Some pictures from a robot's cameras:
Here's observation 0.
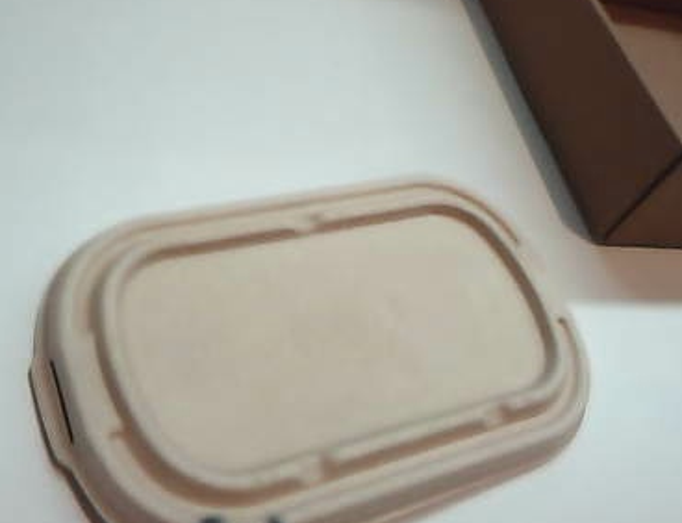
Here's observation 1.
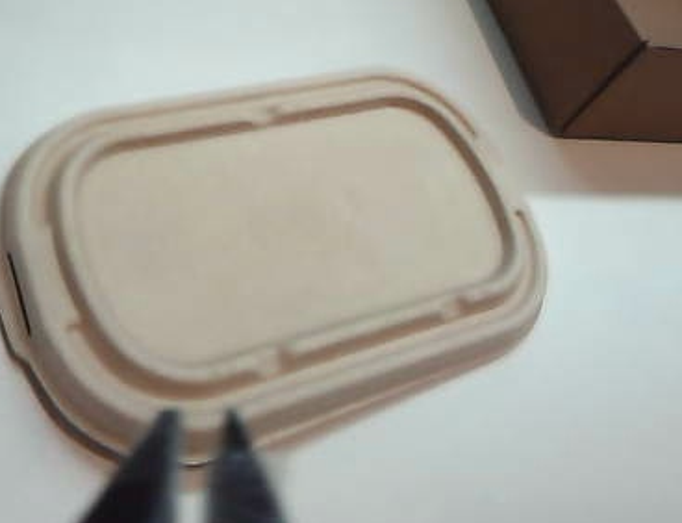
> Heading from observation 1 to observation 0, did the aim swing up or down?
up
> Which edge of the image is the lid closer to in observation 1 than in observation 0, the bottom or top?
top
